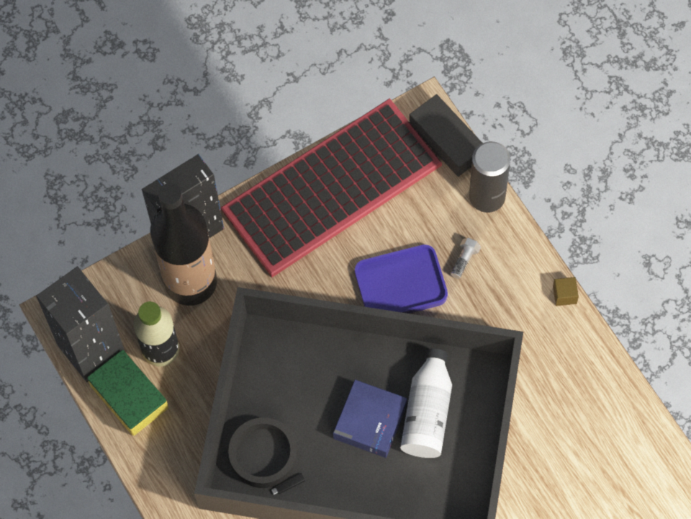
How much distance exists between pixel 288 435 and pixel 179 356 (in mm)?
202

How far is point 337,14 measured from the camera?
4043 millimetres

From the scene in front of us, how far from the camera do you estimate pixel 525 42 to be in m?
4.01

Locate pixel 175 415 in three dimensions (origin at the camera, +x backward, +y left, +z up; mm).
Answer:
(-2841, 236, -217)

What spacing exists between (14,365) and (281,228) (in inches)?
40.14

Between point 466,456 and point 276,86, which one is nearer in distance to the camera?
point 466,456

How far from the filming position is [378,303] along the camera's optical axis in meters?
2.90

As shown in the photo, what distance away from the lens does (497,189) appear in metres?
2.88

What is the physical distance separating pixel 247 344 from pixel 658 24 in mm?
1489

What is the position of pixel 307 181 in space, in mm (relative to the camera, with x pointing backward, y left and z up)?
(-2956, 55, 113)

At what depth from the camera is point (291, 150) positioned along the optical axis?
12.894ft

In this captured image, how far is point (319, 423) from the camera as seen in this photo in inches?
111.38

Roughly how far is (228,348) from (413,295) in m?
0.28

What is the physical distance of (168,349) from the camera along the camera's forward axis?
9.262 ft

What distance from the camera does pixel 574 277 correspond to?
9.434 ft

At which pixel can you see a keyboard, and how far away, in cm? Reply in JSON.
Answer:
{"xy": [330, 187], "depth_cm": 295.2}

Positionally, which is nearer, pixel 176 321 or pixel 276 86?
pixel 176 321

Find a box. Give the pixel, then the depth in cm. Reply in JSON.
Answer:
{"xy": [80, 322], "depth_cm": 268.9}

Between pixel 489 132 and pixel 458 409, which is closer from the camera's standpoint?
pixel 458 409
